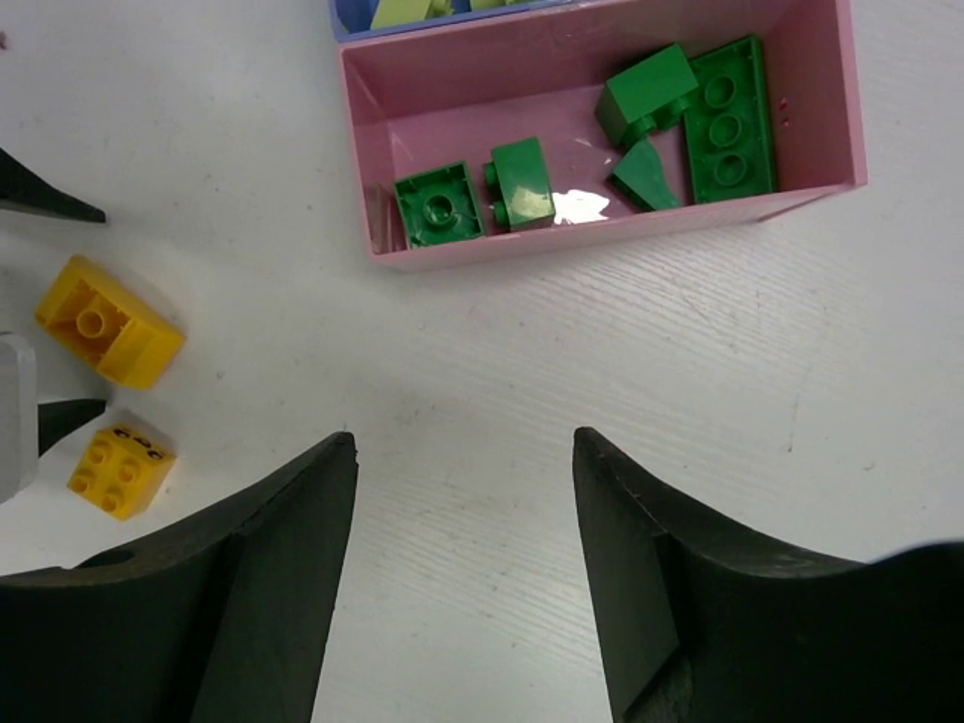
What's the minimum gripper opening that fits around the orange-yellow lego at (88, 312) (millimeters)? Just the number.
37
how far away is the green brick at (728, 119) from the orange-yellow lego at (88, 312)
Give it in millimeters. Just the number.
291
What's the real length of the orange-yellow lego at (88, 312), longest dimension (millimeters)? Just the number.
60
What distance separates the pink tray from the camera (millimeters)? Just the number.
249
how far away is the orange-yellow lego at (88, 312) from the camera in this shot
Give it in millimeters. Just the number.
265
